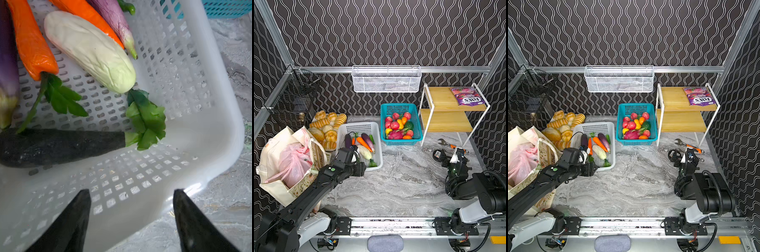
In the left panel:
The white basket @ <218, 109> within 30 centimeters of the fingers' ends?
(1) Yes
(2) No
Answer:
1
